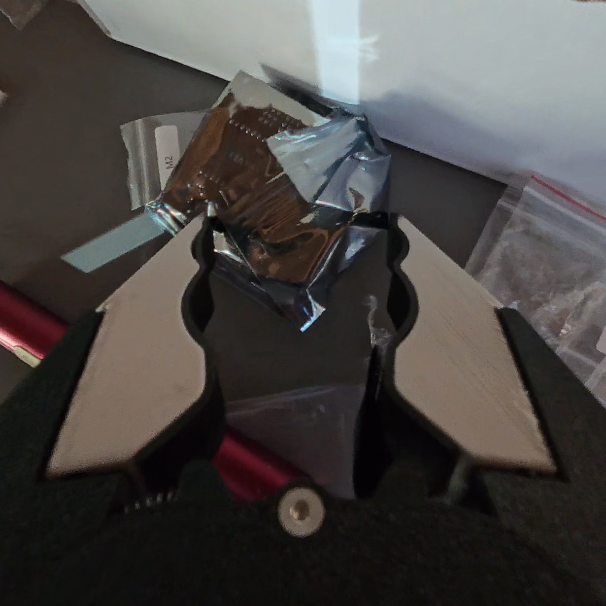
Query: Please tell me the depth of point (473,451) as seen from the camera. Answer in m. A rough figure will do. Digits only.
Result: 0.07
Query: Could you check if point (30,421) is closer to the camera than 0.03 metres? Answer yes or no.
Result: No.
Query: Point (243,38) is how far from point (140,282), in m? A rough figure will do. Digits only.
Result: 0.10
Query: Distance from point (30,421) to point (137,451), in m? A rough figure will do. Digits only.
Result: 0.02
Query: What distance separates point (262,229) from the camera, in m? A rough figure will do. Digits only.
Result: 0.14
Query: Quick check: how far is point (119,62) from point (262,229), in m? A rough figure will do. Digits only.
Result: 0.12
